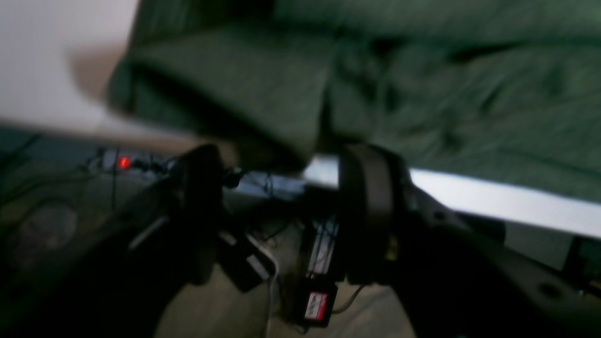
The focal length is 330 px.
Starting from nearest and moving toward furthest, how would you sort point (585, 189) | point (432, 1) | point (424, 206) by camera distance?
point (424, 206)
point (432, 1)
point (585, 189)

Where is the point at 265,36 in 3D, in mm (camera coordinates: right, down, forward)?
(-11, -40, 102)

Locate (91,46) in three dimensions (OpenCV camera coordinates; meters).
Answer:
(-0.069, -0.040, 0.106)

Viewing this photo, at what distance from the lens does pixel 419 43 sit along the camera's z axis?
12.3 centimetres

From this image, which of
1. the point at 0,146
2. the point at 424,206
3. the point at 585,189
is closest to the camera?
the point at 424,206

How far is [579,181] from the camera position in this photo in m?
0.17

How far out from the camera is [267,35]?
10.2 centimetres

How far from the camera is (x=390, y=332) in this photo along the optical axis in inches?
41.12

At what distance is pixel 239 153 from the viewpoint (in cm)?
11.0

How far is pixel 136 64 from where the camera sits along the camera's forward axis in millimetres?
95

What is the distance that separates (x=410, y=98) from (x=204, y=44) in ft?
0.26

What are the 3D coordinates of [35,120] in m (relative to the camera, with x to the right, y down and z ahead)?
(-0.087, -0.016, 0.105)

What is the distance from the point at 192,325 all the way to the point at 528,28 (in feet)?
3.25

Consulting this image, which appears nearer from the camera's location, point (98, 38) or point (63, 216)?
point (98, 38)

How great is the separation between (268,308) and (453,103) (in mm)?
924

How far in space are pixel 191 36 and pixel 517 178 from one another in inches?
5.89

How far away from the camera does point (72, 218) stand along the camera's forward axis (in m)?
0.74

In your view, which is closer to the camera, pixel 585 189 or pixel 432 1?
pixel 432 1

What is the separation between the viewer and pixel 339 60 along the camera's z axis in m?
0.12

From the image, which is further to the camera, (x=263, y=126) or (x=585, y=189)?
(x=585, y=189)

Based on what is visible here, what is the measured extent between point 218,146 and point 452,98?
9.2 cm

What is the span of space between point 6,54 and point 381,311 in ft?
3.62

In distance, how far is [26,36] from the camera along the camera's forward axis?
101mm
